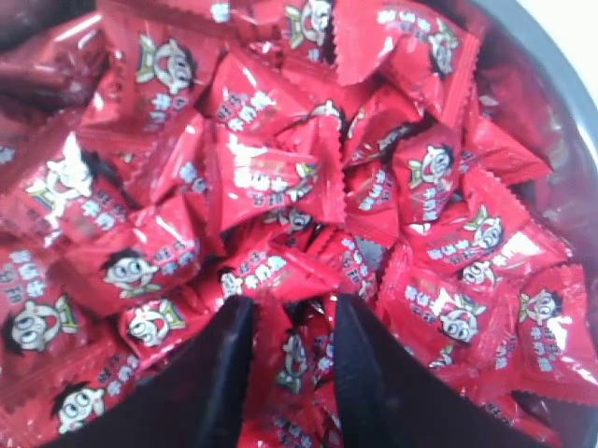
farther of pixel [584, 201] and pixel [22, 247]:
pixel [584, 201]
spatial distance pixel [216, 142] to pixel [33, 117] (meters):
0.046
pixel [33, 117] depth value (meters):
0.119
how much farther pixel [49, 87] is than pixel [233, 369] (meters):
0.030
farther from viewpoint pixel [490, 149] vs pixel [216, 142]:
pixel [490, 149]
